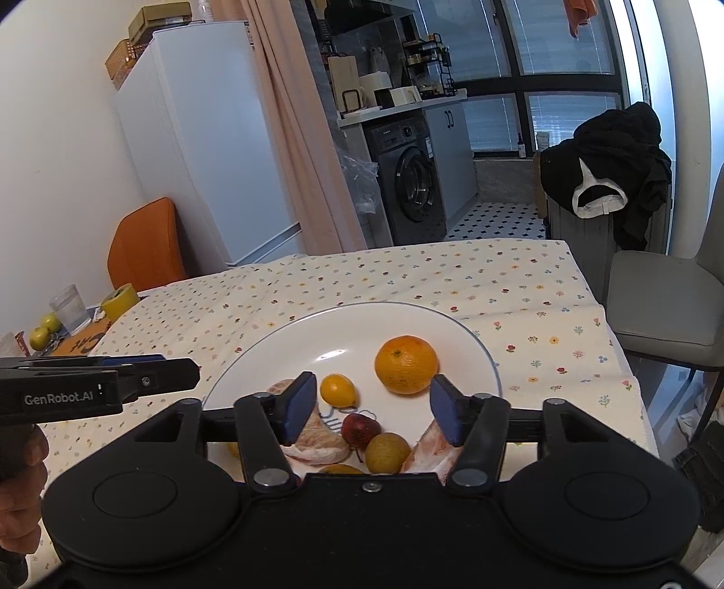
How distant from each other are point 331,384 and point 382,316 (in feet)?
0.23

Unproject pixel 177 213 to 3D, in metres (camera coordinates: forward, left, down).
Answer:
(1.055, 0.708, -0.316)

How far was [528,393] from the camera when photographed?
19.9 cm

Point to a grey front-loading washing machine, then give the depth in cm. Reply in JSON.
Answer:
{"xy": [414, 181], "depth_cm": 179.4}

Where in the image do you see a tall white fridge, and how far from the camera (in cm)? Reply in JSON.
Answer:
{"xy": [203, 150], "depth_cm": 88.4}

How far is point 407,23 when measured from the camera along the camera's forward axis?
2.08 meters

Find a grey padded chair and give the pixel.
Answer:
(665, 308)

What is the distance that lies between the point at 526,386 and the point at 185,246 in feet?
4.12

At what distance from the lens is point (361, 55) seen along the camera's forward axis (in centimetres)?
204.5

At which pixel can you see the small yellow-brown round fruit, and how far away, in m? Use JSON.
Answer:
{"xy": [387, 452], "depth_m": 0.173}

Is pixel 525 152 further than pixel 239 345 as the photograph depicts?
Yes

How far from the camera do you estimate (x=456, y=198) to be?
2277 millimetres

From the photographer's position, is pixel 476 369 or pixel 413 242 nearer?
pixel 476 369

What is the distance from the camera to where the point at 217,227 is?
3.197 ft

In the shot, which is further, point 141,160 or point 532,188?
point 532,188

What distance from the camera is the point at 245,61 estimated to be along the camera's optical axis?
909mm

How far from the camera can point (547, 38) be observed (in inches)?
62.87

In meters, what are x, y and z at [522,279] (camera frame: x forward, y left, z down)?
(0.325, -0.155, -0.021)

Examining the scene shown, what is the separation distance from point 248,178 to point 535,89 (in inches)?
84.10

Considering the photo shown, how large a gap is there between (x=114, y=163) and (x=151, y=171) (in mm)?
248

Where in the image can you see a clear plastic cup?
[70,308]

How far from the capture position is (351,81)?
1436mm
